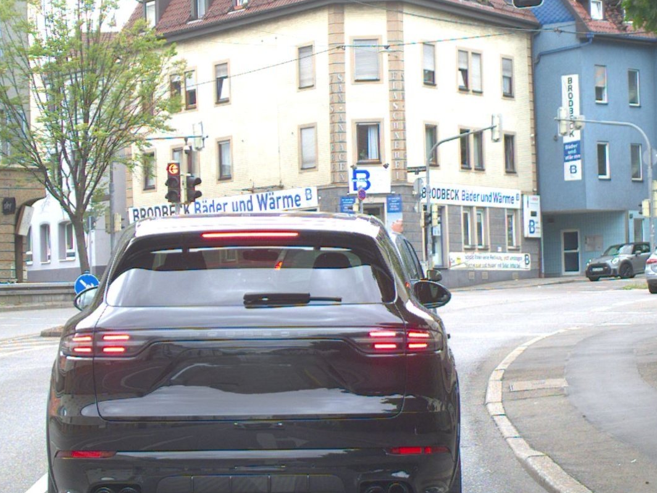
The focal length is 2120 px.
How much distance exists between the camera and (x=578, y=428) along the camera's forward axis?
1679 centimetres

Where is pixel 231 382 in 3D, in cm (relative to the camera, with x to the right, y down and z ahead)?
(-42, 59, 920)

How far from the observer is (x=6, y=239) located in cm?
6104

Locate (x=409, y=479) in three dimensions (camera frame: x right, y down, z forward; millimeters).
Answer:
(353, 1014, 9262)

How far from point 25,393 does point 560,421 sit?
6.22 m

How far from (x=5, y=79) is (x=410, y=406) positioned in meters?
57.4

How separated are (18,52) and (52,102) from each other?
203cm

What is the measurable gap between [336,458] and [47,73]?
58.2 metres

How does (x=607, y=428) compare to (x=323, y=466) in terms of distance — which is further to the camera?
(x=607, y=428)

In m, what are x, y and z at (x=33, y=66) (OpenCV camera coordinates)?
(-9.29, -5.64, 66.50)

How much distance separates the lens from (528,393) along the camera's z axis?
1985 cm

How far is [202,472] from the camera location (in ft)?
30.1

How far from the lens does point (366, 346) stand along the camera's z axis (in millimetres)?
9275

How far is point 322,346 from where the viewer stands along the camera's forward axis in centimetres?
925

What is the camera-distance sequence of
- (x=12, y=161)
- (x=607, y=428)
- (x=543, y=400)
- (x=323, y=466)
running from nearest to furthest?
(x=323, y=466) → (x=607, y=428) → (x=543, y=400) → (x=12, y=161)

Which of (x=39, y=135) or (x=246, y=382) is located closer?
(x=246, y=382)

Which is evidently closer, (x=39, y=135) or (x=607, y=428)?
(x=607, y=428)

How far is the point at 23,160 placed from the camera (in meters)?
63.4

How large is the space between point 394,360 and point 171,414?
1002 millimetres

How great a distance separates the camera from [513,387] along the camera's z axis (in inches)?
811

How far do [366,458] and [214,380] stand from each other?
75cm

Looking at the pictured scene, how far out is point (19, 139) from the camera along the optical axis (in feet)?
234

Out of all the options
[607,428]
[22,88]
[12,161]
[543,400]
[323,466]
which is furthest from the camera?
[12,161]
